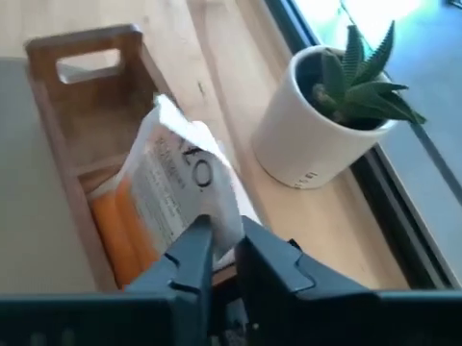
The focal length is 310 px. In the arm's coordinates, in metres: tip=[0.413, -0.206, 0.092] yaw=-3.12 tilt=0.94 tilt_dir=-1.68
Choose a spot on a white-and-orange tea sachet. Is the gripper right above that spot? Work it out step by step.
White-and-orange tea sachet: pixel (172, 187)
Spot straight below the gripper: (226, 226)
Gap right in the picture ~ -0.020 m
Gap up in the picture ~ 0.011 m
Picture right, in the arm's axes = (cos(yaw), sin(yaw)) = (cos(-3.12), sin(-3.12)) = (-1.000, -0.022)
Picture up, in the arm's axes = (-sin(yaw), cos(yaw)) = (0.022, -1.000)
Move = gap right * picture right + gap up * picture up = -0.020 * (-1.000, -0.022) + 0.011 * (0.022, -1.000) = (0.020, -0.011) m
New position = tip + move = (0.413, -0.206) + (0.020, -0.011) = (0.433, -0.217) m
Distance to move = sqrt(0.020**2 + (-0.011)**2) = 0.023 m
Lined up (within 0.02 m)? 0.023 >= 0.02, so no
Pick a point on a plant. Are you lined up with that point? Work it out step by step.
Plant: pixel (330, 114)
Spot straight below the gripper: (226, 226)
Gap right in the picture ~ 0.076 m
Gap up in the picture ~ 0.087 m
Picture right, in the arm's axes = (cos(yaw), sin(yaw)) = (cos(-3.12), sin(-3.12)) = (-1.000, -0.022)
Picture up, in the arm's axes = (-sin(yaw), cos(yaw)) = (0.022, -1.000)
Move = gap right * picture right + gap up * picture up = 0.076 * (-1.000, -0.022) + 0.087 * (0.022, -1.000) = (-0.074, -0.089) m
New position = tip + move = (0.413, -0.206) + (-0.074, -0.089) = (0.339, -0.295) m
Distance to move = sqrt((-0.074)**2 + (-0.089)**2) = 0.116 m
Lined up (within 0.02 m)? 0.116 >= 0.02, so no
